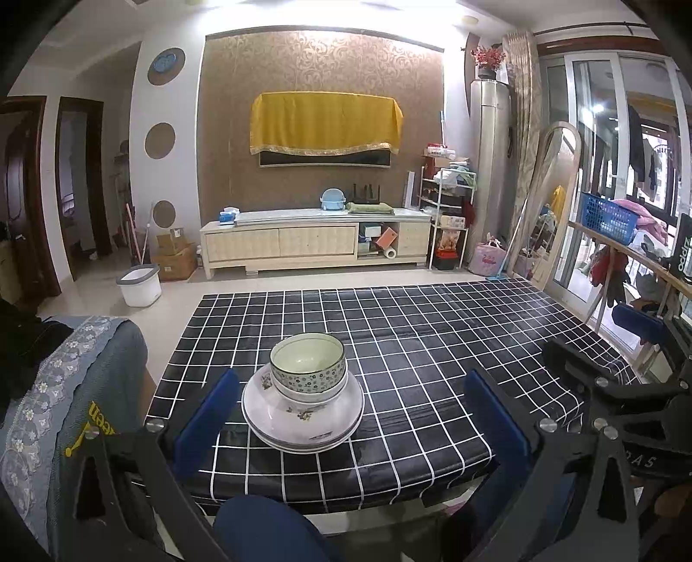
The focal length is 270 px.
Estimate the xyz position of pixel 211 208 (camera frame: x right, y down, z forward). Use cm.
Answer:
(-105.8, -61.7, 174.1)

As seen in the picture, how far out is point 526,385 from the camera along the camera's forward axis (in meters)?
0.376

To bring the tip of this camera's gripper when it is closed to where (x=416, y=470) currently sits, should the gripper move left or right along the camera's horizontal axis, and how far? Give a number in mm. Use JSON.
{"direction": "right", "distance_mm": 81}

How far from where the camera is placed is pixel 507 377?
402 mm

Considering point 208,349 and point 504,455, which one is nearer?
point 504,455

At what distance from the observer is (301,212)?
5.922 ft

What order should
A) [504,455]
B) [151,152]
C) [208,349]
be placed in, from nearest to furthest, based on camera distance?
[504,455]
[208,349]
[151,152]

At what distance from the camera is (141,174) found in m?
1.431

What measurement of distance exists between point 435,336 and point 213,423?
0.502m

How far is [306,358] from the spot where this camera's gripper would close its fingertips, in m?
0.185

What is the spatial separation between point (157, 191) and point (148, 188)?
0.321 feet

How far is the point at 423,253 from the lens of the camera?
2.021 m

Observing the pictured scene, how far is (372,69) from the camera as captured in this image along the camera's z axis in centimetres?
151.3

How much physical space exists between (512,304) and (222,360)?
0.749 meters

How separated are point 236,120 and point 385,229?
1.392 m

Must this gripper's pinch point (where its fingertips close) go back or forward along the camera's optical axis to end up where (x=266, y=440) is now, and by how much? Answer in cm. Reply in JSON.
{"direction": "forward", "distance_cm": 12.6}

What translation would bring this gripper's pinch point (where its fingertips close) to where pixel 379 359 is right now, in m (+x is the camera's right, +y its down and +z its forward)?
(0.052, 0.090, 0.327)

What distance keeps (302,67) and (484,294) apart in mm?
1941

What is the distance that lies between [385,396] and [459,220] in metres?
1.854

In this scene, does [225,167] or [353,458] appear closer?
[353,458]

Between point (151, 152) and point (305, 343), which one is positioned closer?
point (305, 343)

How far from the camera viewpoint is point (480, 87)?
145.8 cm

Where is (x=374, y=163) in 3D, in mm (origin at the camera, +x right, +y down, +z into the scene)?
(185, -968, 1867)

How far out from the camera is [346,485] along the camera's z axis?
24.4cm

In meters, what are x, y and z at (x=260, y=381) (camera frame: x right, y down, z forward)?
(-0.124, 0.128, 0.333)

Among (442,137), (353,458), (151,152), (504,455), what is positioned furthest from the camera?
(442,137)

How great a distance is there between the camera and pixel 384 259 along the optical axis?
6.436 ft
